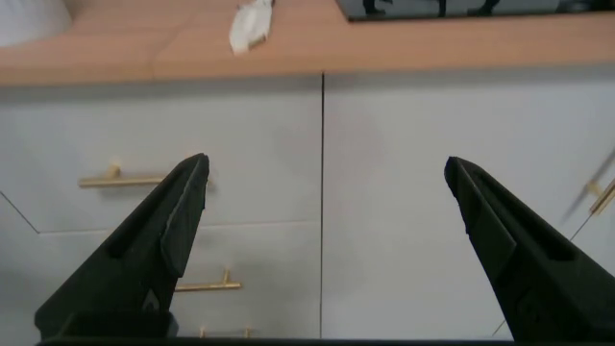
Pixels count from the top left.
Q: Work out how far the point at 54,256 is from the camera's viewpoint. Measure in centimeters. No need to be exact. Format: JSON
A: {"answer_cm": 48}
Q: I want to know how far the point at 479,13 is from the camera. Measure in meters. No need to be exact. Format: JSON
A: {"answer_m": 0.36}
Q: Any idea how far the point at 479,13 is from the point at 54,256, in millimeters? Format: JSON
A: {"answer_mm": 680}
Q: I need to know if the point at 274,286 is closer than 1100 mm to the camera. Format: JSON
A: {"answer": true}
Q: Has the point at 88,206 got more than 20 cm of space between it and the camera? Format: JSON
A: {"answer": true}
